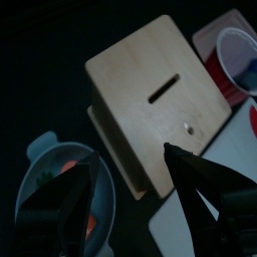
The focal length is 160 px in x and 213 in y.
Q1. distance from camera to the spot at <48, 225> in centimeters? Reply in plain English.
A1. Approximately 6.9 cm.

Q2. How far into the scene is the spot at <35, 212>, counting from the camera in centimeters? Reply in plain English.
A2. About 7.0 cm from the camera.

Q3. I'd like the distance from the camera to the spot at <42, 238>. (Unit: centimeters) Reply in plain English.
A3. Close to 6.9 cm.

